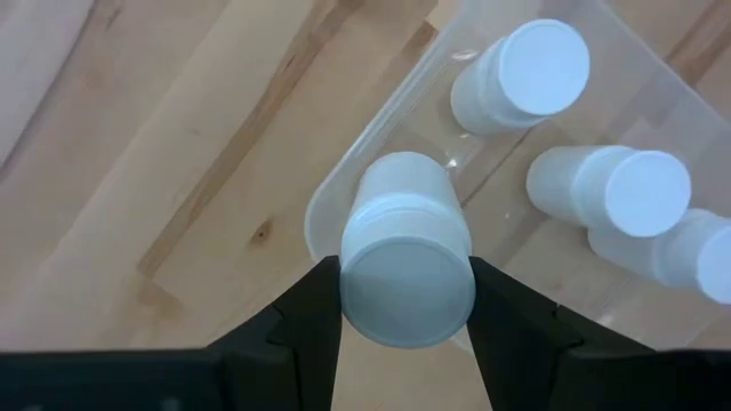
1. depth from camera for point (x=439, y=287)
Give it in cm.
9.1
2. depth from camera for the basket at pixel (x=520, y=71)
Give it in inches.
6.2
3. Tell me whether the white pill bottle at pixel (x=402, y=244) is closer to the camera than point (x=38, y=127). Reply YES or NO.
YES.
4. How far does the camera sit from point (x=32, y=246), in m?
0.231
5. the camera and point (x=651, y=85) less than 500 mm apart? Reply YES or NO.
YES.
